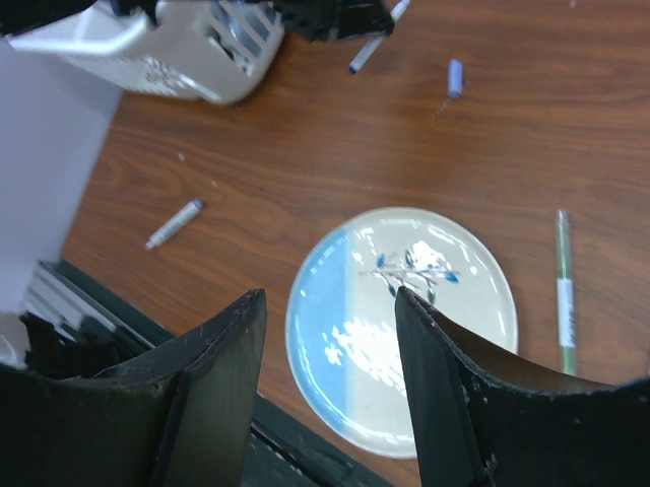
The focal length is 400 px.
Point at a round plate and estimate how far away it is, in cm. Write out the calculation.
Pixel: (341, 337)
Opposite edges: (311, 406), (475, 237)
Apparent size = sqrt((475 - 311)^2 + (406 - 237)^2) = 235 px
True size: about 20.7 cm
Distance from the camera = focal length * true size / apparent size = 400 * 20.7 / 235 = 35.2 cm
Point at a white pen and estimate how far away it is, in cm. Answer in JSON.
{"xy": [193, 208], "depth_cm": 50.6}
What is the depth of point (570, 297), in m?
0.285
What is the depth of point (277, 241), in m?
0.440
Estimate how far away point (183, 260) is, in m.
0.511
